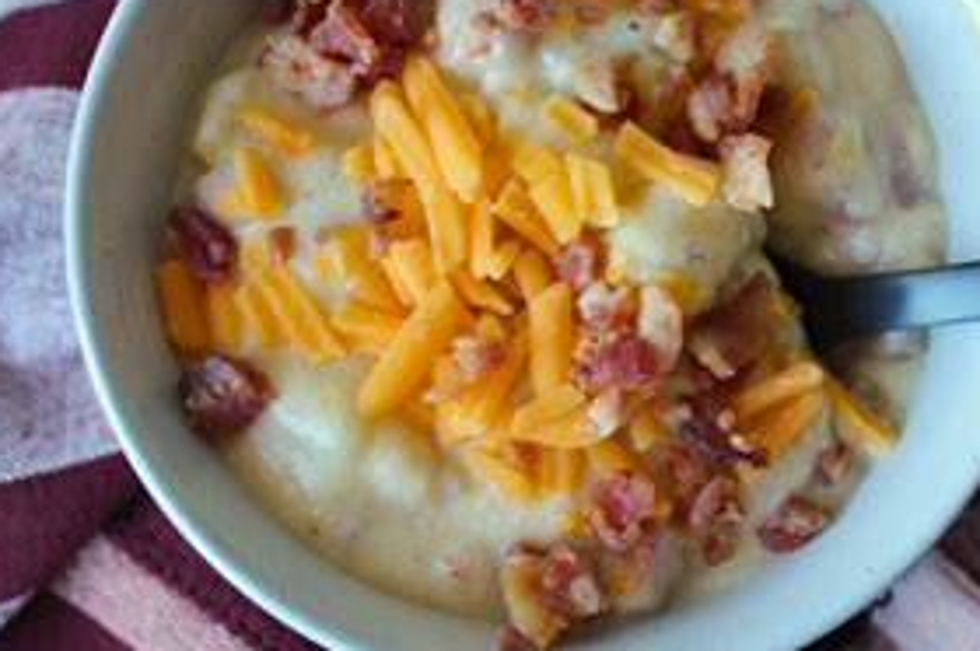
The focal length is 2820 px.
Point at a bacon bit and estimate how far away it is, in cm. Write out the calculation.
Position in the image: (733, 85)
Edges: (701, 138), (764, 33)
Size in pixels = sqrt((764 - 701)**2 + (138 - 33)**2) = 122 px
Real size ~ 1.9 cm
Depth = focal length * real size / size in pixels = 2820 * 1.9 / 122 = 43.9 cm
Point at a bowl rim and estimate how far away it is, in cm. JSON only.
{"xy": [106, 78], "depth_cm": 43.6}
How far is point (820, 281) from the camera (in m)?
0.452
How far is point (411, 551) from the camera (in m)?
0.440
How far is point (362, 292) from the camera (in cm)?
43.2
